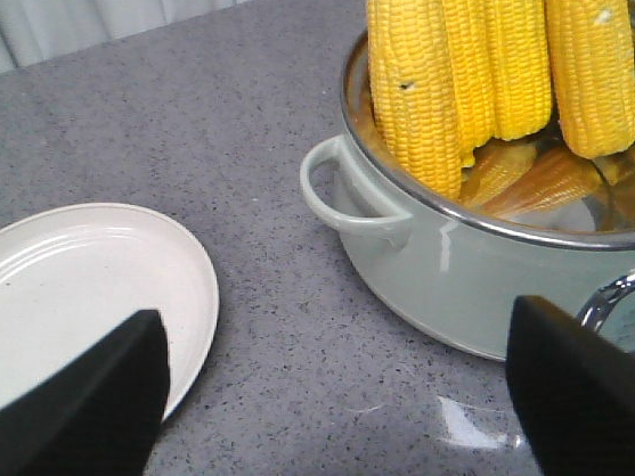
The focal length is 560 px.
Q: Would the corn at (x=589, y=25) remain out ahead of the end effector after it moves 0.5 metres forward? Yes or no?
A: No
Q: Would the cream plate at (x=70, y=270) remain out ahead of the end effector after it moves 0.2 metres forward? Yes or no?
A: Yes
Q: What lateral correction lines the TCP up with the corn at (x=589, y=25) (m)?
A: Right by 0.160 metres
Q: For the tool to point directly at the corn at (x=589, y=25), does it move up or down in the camera picture?
A: Up
Q: left/right distance from the fingertips to the cream plate at (x=70, y=270)
Report lengths in m.
A: Left by 0.182 metres
